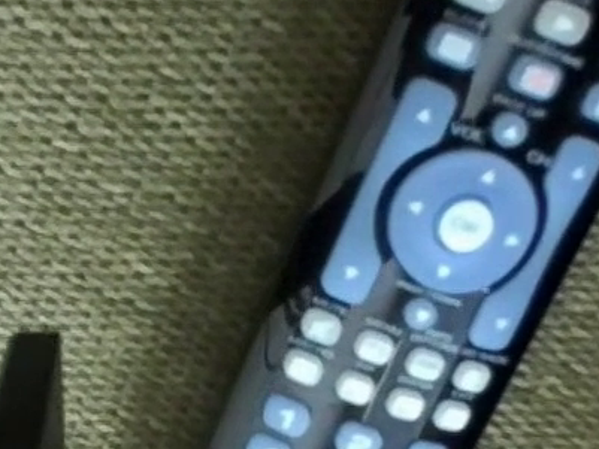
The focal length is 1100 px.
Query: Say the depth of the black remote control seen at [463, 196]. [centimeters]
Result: 19.5 centimeters
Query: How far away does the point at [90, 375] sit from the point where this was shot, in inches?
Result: 8.6 inches
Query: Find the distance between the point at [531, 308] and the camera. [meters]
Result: 0.204 meters
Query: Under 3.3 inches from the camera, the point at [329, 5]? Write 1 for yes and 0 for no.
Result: 0
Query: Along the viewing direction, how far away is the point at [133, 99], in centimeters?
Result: 19.9 centimeters
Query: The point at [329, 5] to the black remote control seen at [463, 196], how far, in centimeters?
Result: 4.1 centimeters
